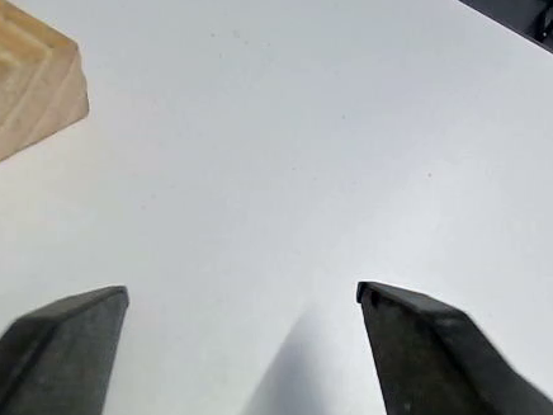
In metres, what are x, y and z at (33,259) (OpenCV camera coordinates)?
(-0.071, 0.015, 0.108)

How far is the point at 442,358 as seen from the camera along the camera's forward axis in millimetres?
64

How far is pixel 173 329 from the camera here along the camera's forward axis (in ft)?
0.35

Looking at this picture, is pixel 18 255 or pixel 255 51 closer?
pixel 18 255

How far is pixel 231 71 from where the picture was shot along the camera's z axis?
20.0cm

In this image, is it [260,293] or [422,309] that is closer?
[422,309]

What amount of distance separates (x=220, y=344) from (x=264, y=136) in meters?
0.10

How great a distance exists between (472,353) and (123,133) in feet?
0.45

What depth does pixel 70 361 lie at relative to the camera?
67mm

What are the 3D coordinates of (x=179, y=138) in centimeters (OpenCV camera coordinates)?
(-4.0, -2.8, 15.9)

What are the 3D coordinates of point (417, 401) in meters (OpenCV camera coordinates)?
(0.026, 0.036, 0.070)

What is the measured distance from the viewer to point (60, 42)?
135mm

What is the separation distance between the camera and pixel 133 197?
0.436 ft

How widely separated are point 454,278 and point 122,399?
12.7 centimetres

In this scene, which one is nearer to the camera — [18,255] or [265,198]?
[18,255]

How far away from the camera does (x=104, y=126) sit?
15.2 centimetres

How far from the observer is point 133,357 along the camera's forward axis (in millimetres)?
98

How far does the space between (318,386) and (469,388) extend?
0.06m

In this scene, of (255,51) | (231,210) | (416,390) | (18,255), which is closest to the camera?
(416,390)

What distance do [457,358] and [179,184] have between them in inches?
4.31

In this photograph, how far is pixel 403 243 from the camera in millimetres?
159

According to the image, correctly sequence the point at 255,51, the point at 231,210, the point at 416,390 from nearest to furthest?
the point at 416,390
the point at 231,210
the point at 255,51

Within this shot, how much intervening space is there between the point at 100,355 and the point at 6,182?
7.9 cm
